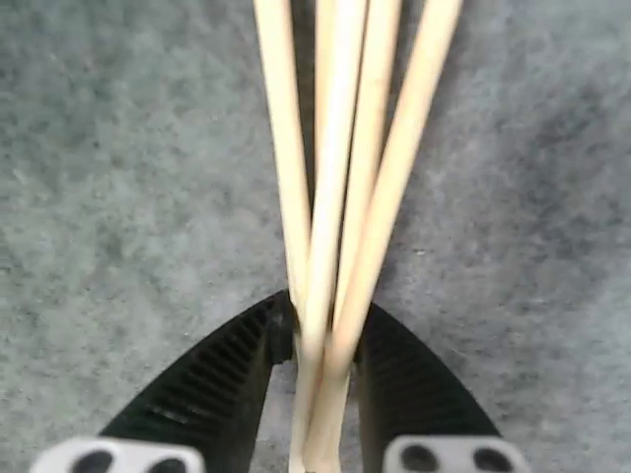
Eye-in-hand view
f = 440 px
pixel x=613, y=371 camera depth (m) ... 0.124
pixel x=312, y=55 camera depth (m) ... 0.090
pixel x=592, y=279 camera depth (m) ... 0.111
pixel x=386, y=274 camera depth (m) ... 0.116
